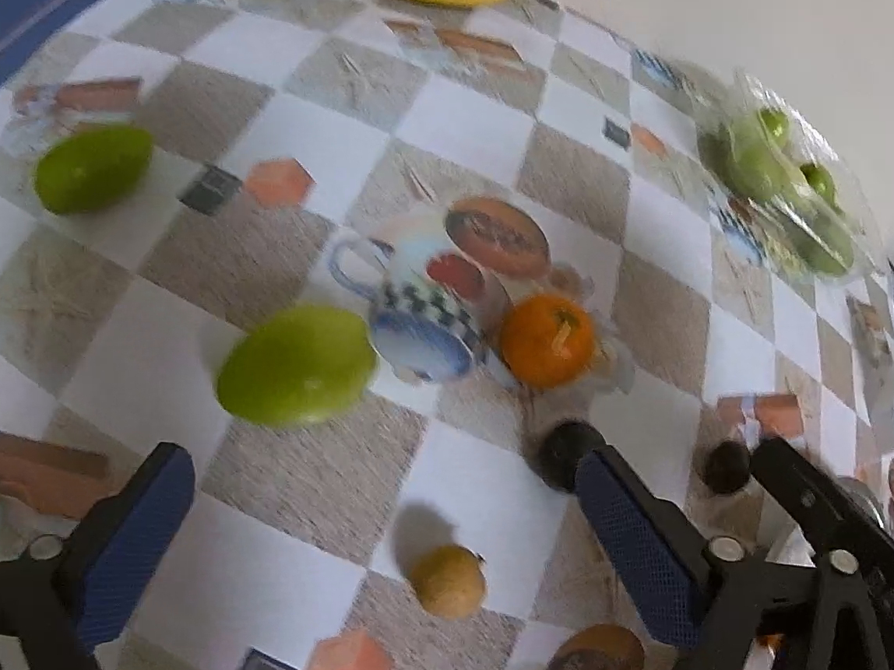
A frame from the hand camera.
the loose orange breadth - 3.8 cm
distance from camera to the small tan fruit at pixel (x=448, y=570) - 13.7 cm
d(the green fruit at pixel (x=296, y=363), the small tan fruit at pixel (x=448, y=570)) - 8.3 cm
